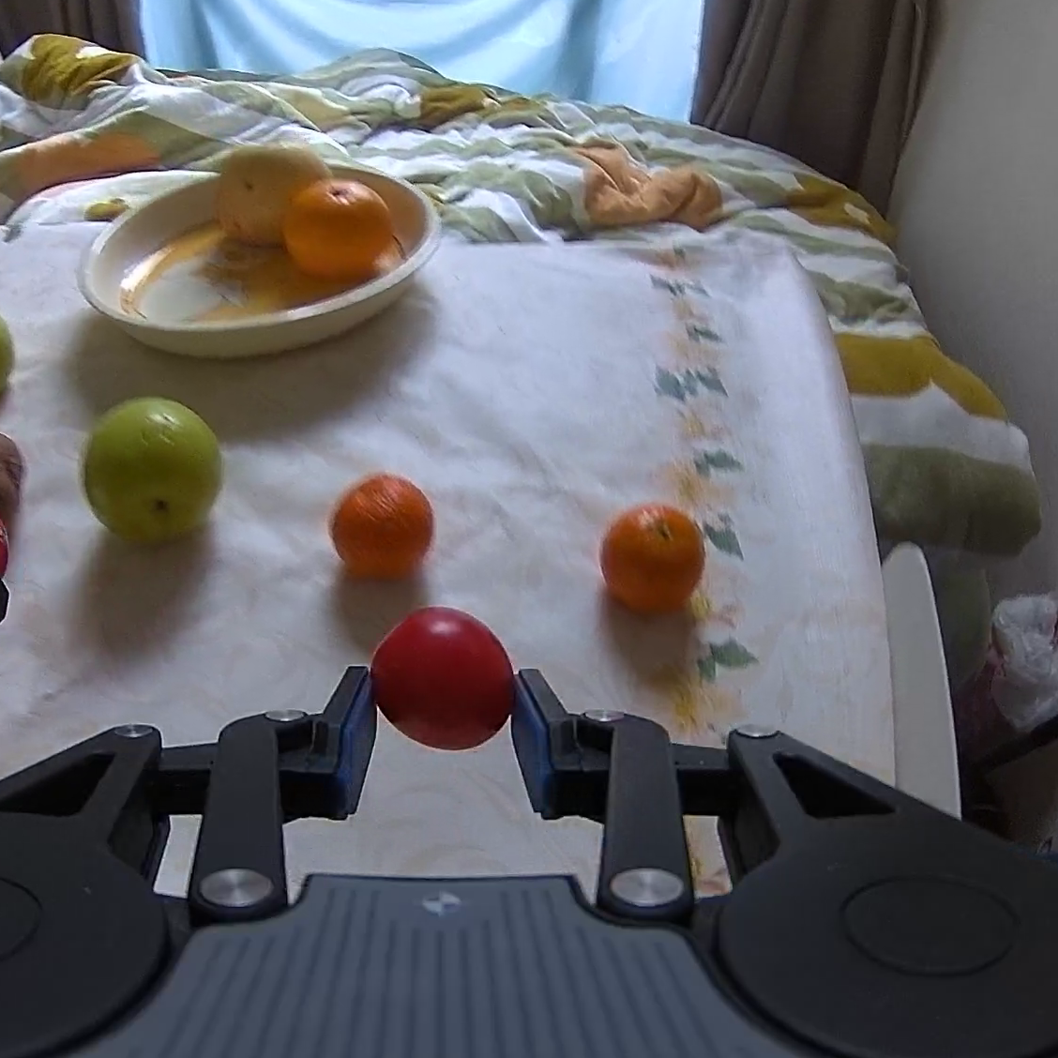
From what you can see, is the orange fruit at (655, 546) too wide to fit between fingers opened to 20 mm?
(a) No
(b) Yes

(b) Yes

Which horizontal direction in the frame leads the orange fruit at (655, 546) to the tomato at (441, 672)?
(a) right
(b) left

(b) left

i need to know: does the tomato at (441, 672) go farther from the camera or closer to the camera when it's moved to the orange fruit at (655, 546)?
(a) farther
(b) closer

(a) farther

